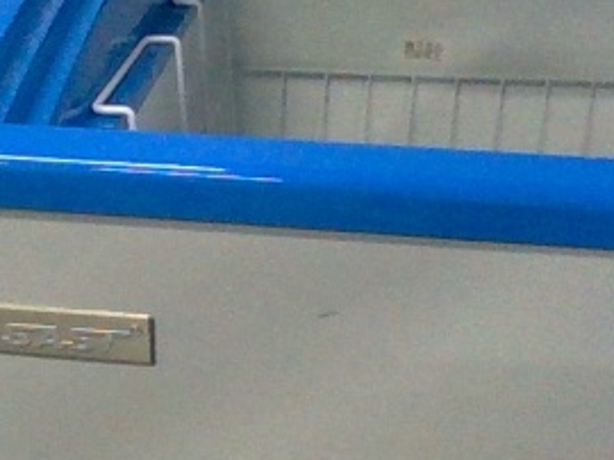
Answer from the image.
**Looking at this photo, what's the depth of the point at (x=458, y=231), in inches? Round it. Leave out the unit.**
13

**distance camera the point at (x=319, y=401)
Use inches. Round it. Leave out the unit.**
15

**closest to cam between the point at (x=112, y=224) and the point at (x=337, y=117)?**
point at (x=112, y=224)

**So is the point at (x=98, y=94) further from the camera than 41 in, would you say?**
No

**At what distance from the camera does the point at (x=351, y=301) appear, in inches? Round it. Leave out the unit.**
14

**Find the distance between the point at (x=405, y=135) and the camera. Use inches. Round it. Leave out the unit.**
34

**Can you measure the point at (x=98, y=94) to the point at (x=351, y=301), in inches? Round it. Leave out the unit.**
7

